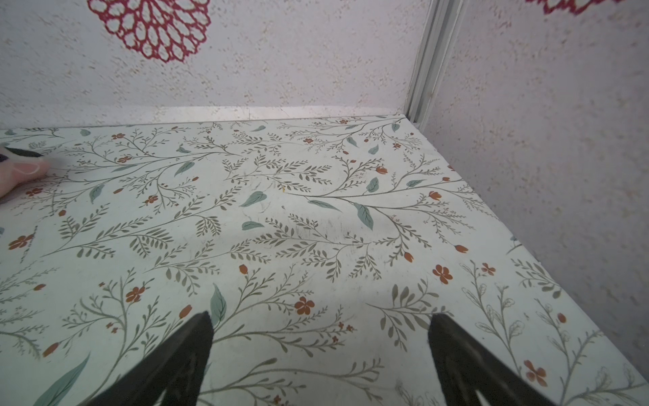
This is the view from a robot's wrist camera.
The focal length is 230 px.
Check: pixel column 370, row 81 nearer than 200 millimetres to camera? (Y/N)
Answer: N
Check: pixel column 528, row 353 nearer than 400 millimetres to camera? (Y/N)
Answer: Y
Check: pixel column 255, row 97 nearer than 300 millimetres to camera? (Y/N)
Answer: N
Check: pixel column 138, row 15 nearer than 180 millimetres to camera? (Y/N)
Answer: N
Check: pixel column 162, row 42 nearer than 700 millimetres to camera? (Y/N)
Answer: Y
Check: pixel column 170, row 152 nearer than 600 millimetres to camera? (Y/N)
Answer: Y
